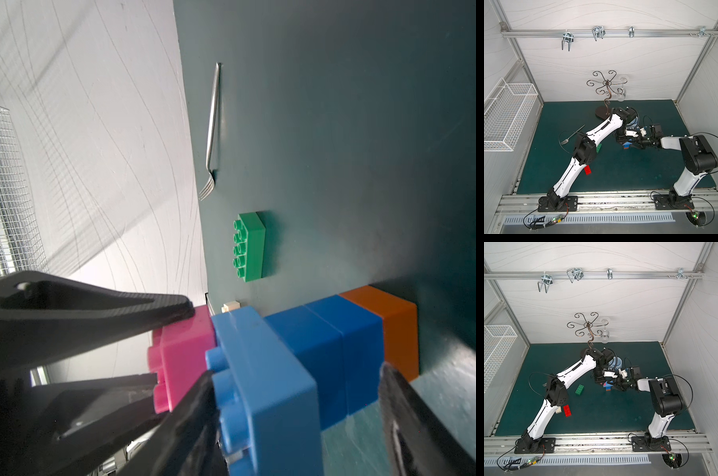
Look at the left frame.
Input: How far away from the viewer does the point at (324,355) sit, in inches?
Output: 3.5
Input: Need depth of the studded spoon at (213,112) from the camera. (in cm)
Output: 39.8
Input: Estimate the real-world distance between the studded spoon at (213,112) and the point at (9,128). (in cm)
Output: 54.7
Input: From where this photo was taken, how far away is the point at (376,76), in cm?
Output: 10.9
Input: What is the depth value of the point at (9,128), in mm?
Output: 697
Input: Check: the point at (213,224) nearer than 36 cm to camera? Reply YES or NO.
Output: NO.
